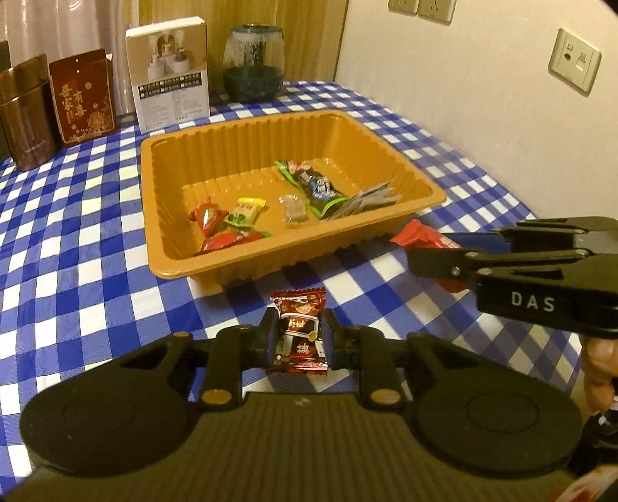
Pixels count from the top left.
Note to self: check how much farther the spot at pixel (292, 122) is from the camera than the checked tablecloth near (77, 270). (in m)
That's about 0.128 metres.
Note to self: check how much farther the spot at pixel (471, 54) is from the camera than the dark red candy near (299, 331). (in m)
That's about 0.235 metres.
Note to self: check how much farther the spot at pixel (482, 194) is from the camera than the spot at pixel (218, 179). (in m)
That's about 0.060 metres.
